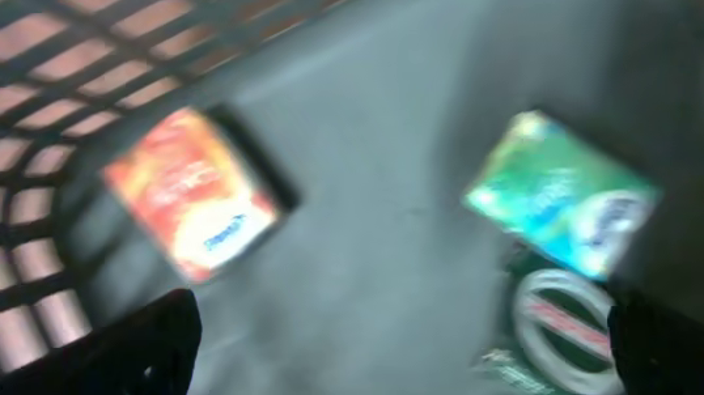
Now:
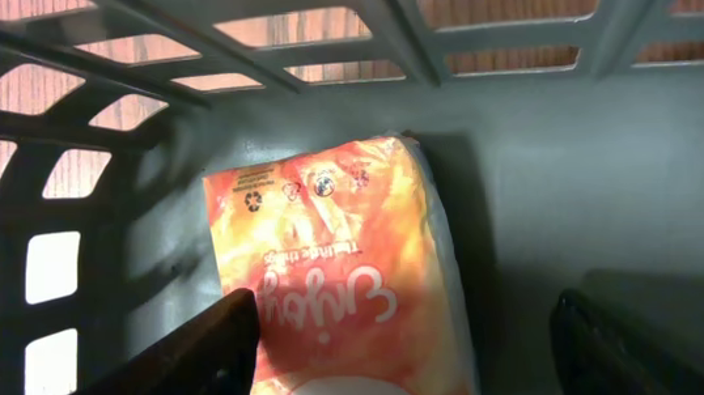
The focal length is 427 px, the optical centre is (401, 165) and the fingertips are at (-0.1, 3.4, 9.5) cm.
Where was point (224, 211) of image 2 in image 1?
[119, 174]
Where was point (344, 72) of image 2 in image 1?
[150, 92]
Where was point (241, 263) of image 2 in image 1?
[137, 192]
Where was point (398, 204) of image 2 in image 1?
[197, 133]
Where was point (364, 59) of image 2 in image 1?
[155, 80]
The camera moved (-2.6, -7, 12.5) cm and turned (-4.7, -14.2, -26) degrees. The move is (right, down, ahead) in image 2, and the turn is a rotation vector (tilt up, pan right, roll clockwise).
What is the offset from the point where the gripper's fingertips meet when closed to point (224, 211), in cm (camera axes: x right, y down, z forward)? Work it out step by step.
Match in image 1: (119, 174)
Lens distortion: small
Without the rotation = (119, 174) rotated by (4.7, 14.2, 26) degrees = (275, 51)
Shift in y = 51 − 211 = -160 px
Pixels from centre = 51 − 165 = -114 px
Depth = (focal length × move down − pixels from centre × move ahead) ÷ shift = (427 × (-7) − (-114) × 12.5) ÷ (-160) = (-2989 − (-1425)) ÷ (-160) = -1564 ÷ (-160) = 9.8 cm
Right of the camera = (x − centre x) × depth ÷ focal length = (224 − 401) × 9.8 ÷ 427 = -4.1 cm
Down from the camera = (y − centre y) × depth ÷ focal length = (211 − 165) × 9.8 ÷ 427 = 1.1 cm
From the fingertips = (right, down, depth) − fingertips = (-4.1, 1.1, 9.8) − (-0.1, 3.4, 9.5) = (-4.0, -2.3, 0.3) cm
Between the fingers? no
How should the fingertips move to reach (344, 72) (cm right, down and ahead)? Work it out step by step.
Match in image 1: (150, 92)
Lens distortion: small
Without the rotation = (150, 92) rotated by (4.7, 14.2, 26) degrees = (328, -9)
Shift in y = -9 − 72 = -81 px
Pixels from centre = -9 − 165 = -174 px
Depth = (focal length × move down − pixels from centre × move ahead) ÷ shift = (427 × (-7) − (-174) × 12.5) ÷ (-81) = (-2989 − (-2175)) ÷ (-81) = -814 ÷ (-81) = 10.0 cm
Right of the camera = (x − centre x) × depth ÷ focal length = (344 − 401) × 10.0 ÷ 427 = -1.3 cm
Down from the camera = (y − centre y) × depth ÷ focal length = (72 − 165) × 10.0 ÷ 427 = -2.2 cm
From the fingertips = (right, down, depth) − fingertips = (-1.3, -2.2, 10.0) − (-0.1, 3.4, 9.5) = (-1.2, -5.6, 0.5) cm
Between the fingers? no
